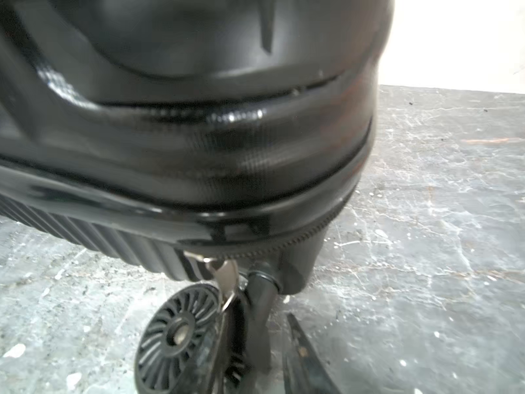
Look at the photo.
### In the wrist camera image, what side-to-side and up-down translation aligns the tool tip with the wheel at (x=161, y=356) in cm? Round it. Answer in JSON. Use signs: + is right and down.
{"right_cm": -4, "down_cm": 1}

